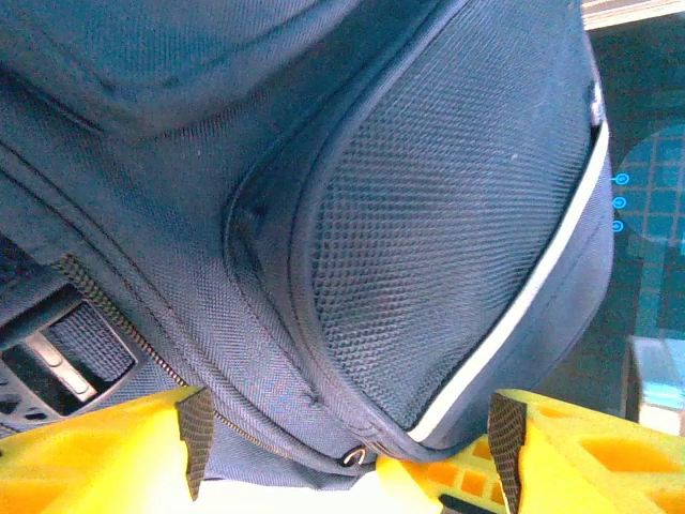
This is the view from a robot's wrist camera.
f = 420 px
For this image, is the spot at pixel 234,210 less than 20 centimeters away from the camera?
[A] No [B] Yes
B
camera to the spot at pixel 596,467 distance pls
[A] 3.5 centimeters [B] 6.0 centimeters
B
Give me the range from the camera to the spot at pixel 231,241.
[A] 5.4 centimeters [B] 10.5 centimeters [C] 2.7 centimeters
B
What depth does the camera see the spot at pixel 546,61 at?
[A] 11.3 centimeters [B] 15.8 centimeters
B
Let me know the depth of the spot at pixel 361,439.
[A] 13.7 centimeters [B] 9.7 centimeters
A
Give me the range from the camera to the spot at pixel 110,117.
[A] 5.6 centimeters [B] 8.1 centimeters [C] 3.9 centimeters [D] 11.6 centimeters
B
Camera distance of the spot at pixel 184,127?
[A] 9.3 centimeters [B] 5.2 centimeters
A
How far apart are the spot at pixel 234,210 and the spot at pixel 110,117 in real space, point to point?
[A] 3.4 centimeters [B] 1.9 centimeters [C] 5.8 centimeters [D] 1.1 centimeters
A
